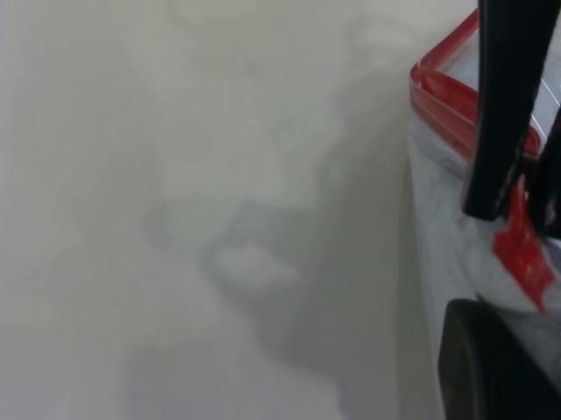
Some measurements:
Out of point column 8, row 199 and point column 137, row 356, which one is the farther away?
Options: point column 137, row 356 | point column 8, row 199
point column 8, row 199
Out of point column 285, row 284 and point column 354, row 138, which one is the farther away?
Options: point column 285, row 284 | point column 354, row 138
point column 354, row 138
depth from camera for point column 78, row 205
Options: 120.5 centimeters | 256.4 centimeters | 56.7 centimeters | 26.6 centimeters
26.6 centimeters
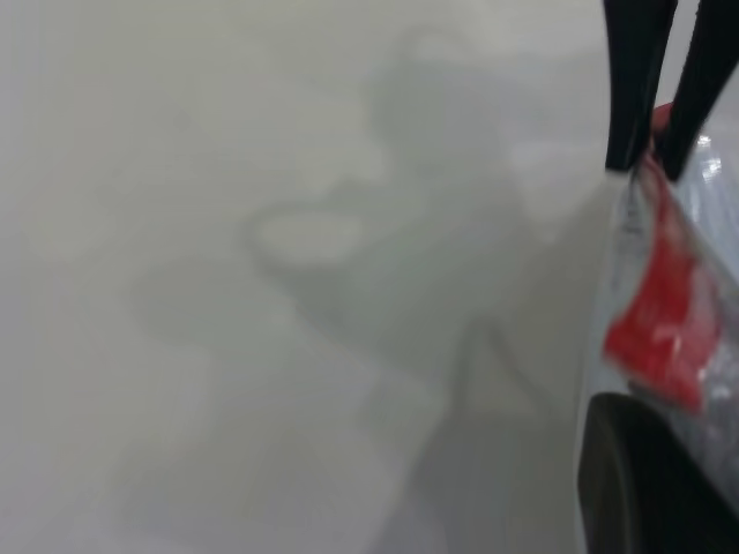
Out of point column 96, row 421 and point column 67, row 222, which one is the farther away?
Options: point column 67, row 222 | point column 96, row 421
point column 67, row 222
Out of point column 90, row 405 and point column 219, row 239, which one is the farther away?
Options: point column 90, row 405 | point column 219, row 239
point column 219, row 239
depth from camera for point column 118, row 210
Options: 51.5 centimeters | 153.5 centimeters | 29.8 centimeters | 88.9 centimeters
29.8 centimeters
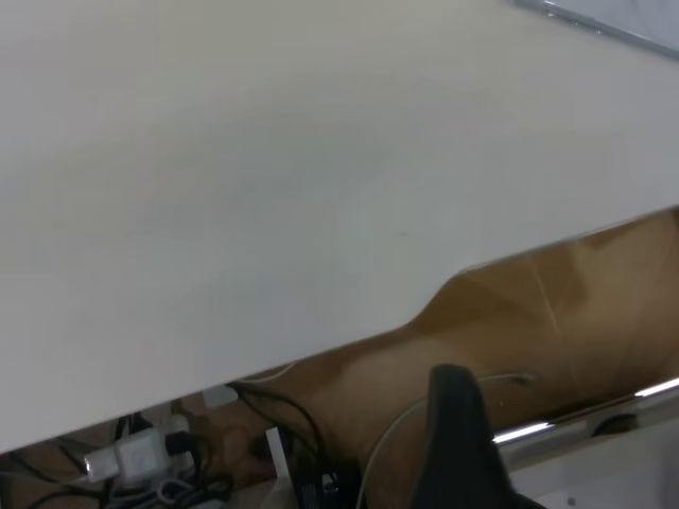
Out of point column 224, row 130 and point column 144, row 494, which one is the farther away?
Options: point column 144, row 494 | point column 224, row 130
point column 144, row 494
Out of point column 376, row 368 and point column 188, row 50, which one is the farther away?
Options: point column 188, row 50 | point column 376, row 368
point column 376, row 368
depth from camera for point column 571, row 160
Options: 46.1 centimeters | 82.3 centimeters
46.1 centimeters
